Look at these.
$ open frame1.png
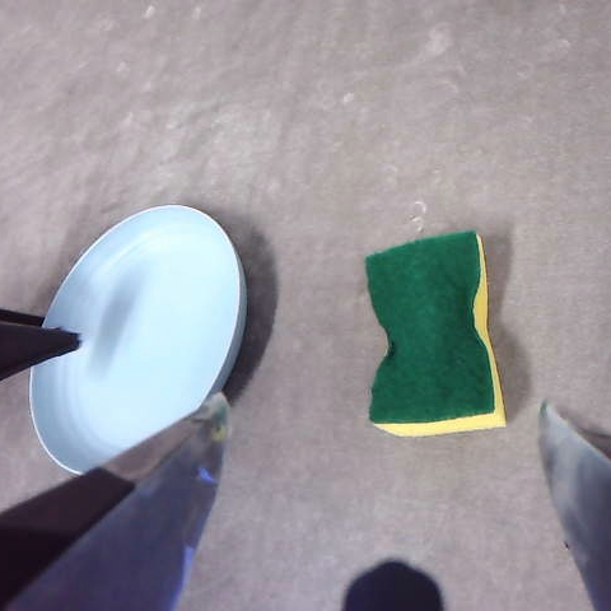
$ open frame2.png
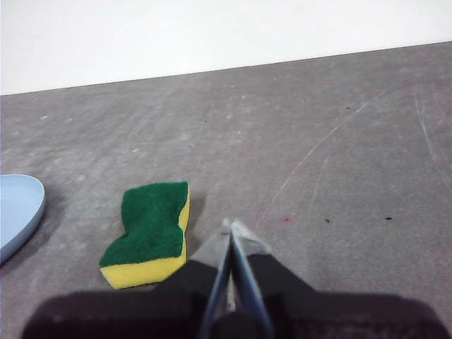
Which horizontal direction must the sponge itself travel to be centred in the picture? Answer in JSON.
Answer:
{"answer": "right"}
